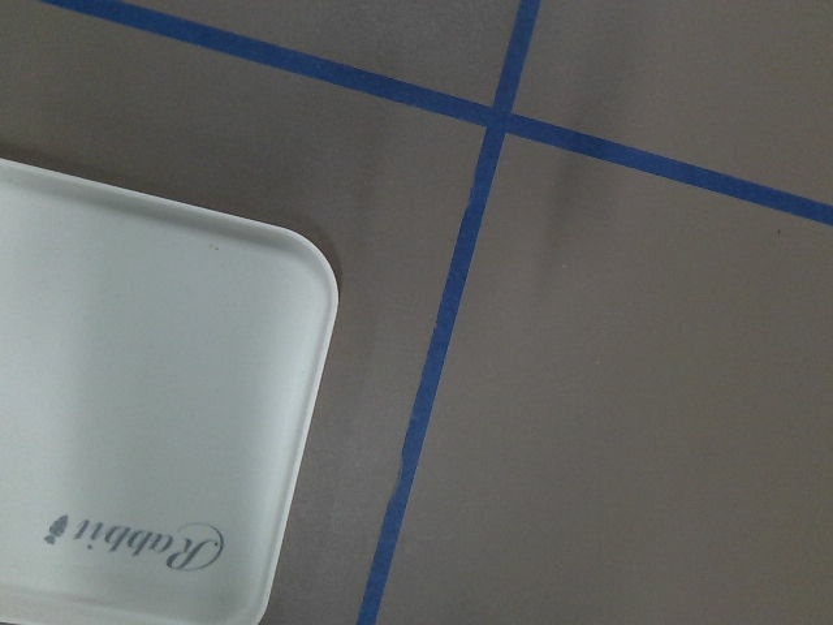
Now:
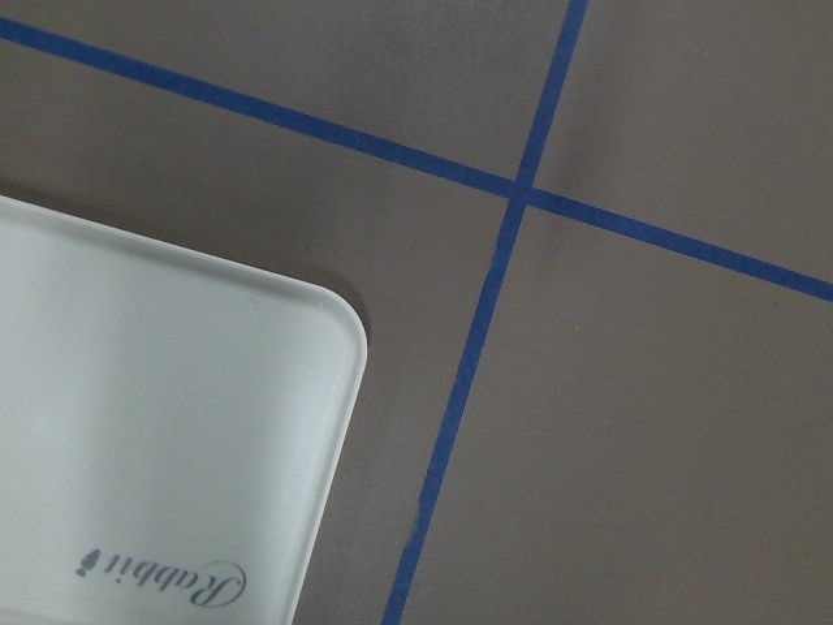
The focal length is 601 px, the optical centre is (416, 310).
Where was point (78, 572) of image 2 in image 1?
[47, 539]
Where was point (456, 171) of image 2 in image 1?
[427, 98]
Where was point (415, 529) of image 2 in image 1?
[399, 483]
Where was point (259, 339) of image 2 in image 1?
[223, 288]
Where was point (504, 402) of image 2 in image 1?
[488, 348]
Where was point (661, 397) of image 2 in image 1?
[656, 337]
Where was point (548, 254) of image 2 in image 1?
[531, 186]
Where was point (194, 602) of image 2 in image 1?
[170, 565]
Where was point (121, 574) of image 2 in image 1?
[92, 540]
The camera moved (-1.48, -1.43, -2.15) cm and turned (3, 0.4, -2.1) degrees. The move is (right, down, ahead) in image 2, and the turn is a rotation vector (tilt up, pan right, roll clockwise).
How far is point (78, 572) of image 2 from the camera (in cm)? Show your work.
Same point in image 1: (47, 539)
Lens distortion: small
Without the rotation = (47, 539) rotated by (-3, -0.4, 2.1) degrees = (24, 563)
Shift in x = 24 - 78 = -54 px
Pixels from centre = 24 - 416 = -392 px
Depth = (focal length * move right - pixels from centre * move ahead) / shift = (601 * (-1.48) - (-392) * (-2.15)) / (-54) = (-889.48 - 842.8) / (-54) = -1732.28 / (-54) = 32.1 cm
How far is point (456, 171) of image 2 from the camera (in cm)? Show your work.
Same point in image 1: (427, 98)
Lens distortion: small
Without the rotation = (427, 98) rotated by (-3, -0.4, 2.1) degrees = (430, 133)
Shift in y = 133 - 171 = -38 px
Pixels from centre = 133 - 310 = -177 px
Depth = (focal length * move down - pixels from centre * move ahead) / shift = (601 * (-1.43) - (-177) * (-2.15)) / (-38) = (-859.43 - 380.55) / (-38) = -1239.98 / (-38) = 32.6 cm
